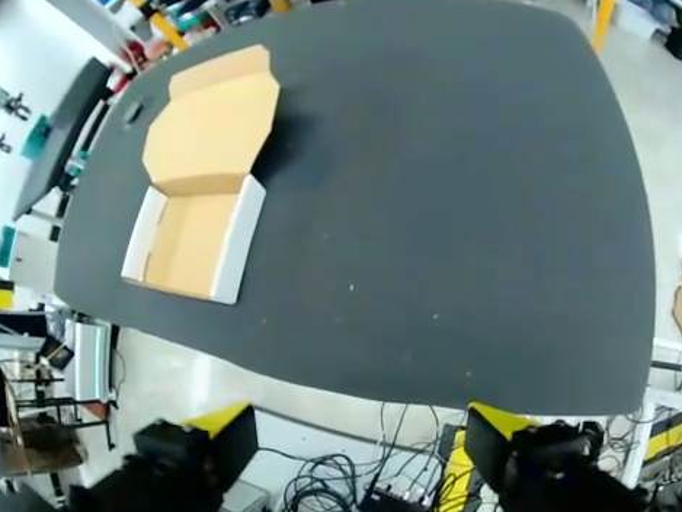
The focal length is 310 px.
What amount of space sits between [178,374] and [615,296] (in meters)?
1.56

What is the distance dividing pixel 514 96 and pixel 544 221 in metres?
0.18

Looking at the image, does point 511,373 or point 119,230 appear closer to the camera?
point 511,373

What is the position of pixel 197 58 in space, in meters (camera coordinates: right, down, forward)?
(-0.348, -0.485, 0.563)

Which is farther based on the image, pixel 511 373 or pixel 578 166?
pixel 578 166

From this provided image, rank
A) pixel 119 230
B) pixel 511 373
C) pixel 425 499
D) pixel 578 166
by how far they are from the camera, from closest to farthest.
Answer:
pixel 511 373
pixel 578 166
pixel 119 230
pixel 425 499

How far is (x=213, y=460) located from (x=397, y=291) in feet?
0.76

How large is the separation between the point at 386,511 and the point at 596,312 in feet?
3.04

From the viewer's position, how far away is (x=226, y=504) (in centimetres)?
71.4

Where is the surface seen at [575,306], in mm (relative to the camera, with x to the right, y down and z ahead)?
(226, 42, 228)

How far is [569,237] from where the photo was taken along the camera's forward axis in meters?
0.25

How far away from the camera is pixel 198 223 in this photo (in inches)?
15.07

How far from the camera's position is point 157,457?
0.06m

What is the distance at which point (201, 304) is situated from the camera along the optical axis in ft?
1.14

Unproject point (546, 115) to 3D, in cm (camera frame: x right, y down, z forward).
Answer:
(24.8, -18.5, 28.7)

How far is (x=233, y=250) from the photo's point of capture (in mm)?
318

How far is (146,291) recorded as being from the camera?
1.279 feet

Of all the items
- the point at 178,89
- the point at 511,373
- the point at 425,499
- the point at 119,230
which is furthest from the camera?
the point at 425,499

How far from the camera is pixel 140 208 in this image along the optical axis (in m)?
0.45

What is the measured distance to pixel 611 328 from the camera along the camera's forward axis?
0.21m

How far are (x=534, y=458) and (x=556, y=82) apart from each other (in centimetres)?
45.8

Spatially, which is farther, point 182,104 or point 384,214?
point 182,104

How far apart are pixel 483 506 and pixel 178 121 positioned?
134.3 centimetres
